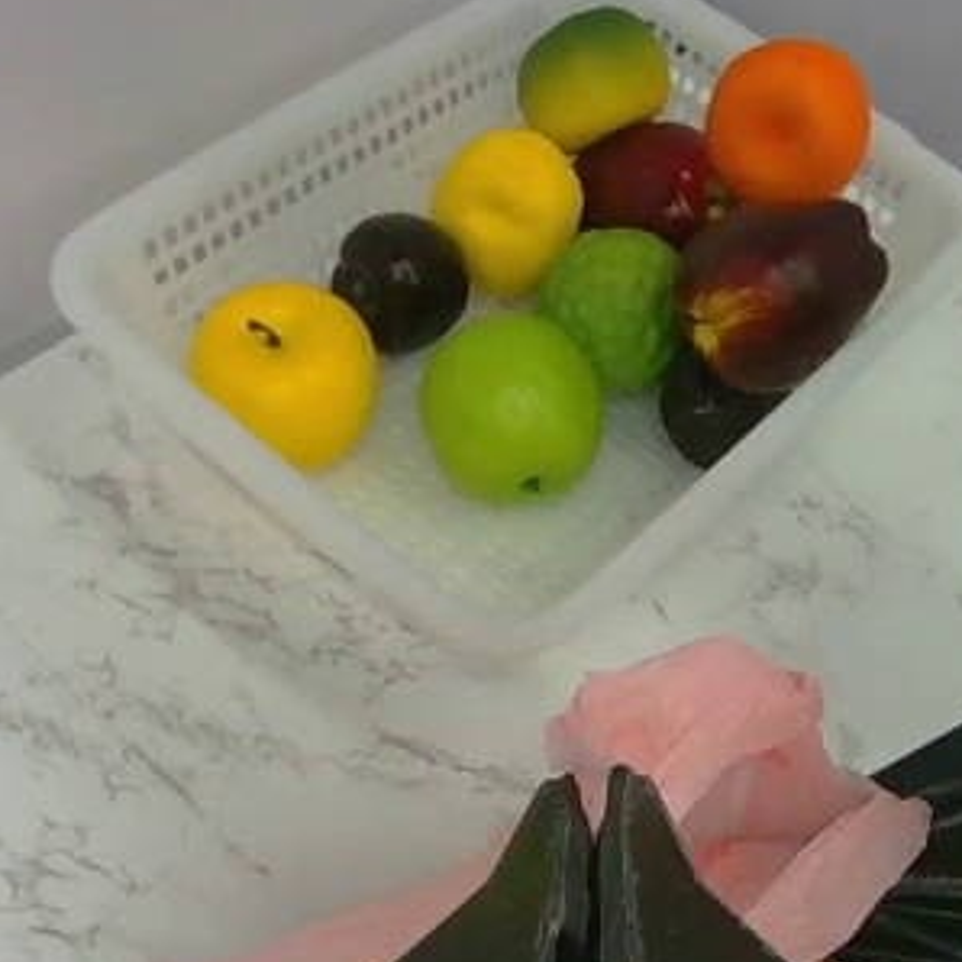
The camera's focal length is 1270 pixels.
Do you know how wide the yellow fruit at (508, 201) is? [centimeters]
6.5 centimeters.
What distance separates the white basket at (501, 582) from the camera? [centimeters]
56.3 centimeters.
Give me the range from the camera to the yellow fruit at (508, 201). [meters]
0.594 meters.
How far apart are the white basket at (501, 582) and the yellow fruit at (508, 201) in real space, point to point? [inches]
7.2 inches.
